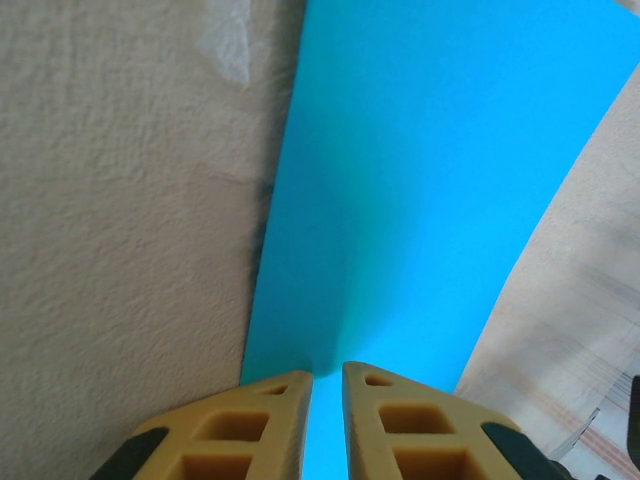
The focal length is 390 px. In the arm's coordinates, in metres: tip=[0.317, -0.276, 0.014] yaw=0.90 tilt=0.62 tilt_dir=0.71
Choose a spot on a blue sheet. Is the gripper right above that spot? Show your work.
Blue sheet: at (443, 115)
Going straight down, the gripper lands at: (312, 371)
Error right in the image ≈ 0.036 m
Error up in the image ≈ 0.057 m
Image right, in the arm's axes = (cos(yaw), sin(yaw)) = (cos(0.90), sin(0.90)) = (0.622, 0.783)
Image up, in the arm's axes = (-sin(yaw), cos(yaw)) = (-0.783, 0.622)
Move = error right × image right + error up × image up = 0.036 × (0.622, 0.783) + 0.057 × (-0.783, 0.622) = (-0.022, 0.064) m
Target = tip + move = (0.317, -0.276) + (-0.022, 0.064) = (0.295, -0.212) m
Length of the move = √((-0.022)² + 0.064²) = 0.068 m
Lined up (within 0.02 m)? 0.068 ≥ 0.02, so no
